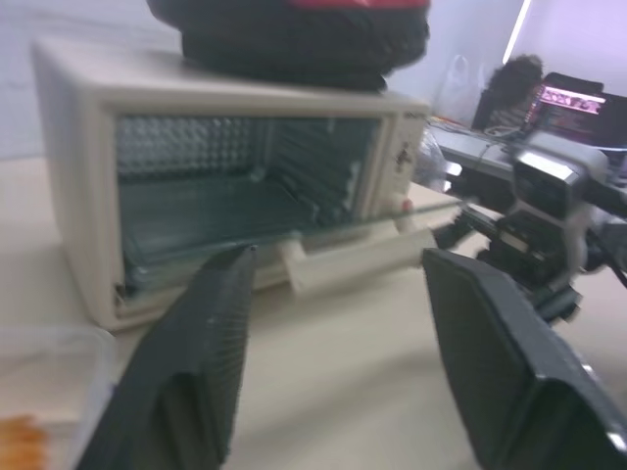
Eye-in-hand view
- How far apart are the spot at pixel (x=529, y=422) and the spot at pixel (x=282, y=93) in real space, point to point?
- 0.238 m.
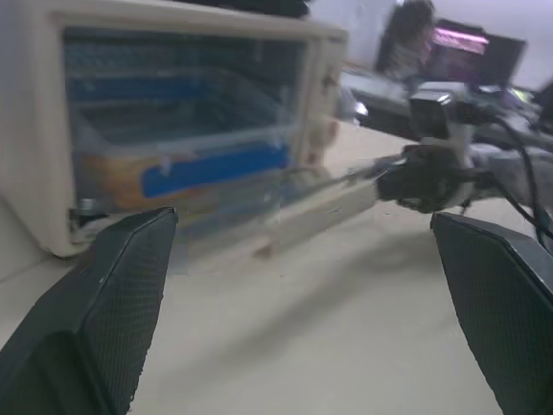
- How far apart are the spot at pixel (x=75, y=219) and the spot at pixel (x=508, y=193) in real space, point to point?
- 0.369 m.
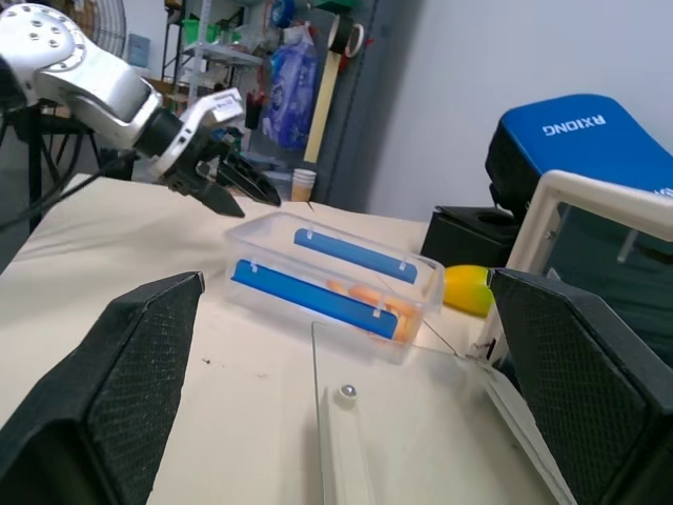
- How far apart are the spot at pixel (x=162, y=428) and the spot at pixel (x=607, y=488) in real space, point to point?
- 0.075 m.
